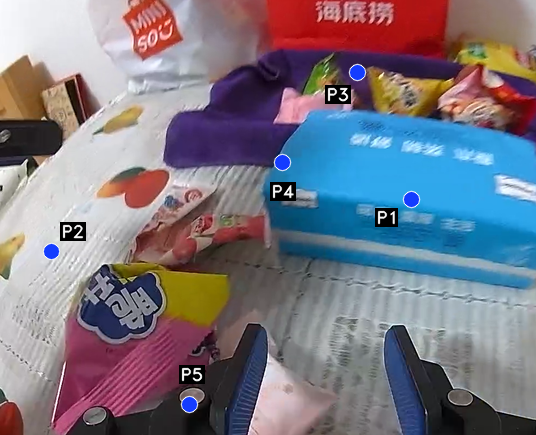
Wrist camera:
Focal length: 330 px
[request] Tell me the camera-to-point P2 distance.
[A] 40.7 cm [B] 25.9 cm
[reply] B
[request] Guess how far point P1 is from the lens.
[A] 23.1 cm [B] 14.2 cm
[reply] B
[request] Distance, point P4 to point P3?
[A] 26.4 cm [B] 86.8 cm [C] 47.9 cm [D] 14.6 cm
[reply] A
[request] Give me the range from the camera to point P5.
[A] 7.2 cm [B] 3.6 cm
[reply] A
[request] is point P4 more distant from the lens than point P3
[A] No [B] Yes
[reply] A
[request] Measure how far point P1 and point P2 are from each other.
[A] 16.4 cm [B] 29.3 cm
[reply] B
